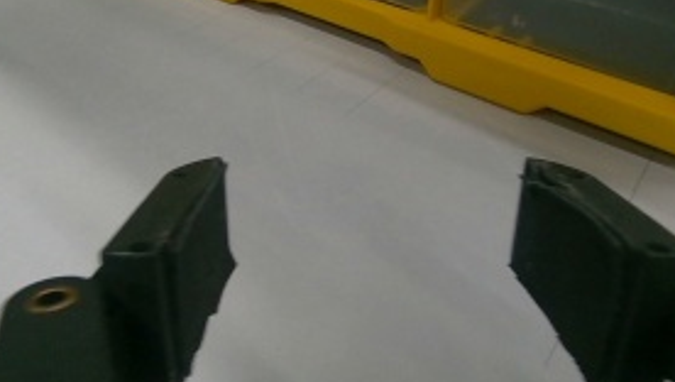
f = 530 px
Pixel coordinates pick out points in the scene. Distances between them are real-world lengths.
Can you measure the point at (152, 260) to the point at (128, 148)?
0.172 m
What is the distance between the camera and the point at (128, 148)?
0.225 m
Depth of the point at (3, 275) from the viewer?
0.175 m
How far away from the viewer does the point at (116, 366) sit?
0.062 m
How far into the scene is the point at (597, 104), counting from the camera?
0.219 m
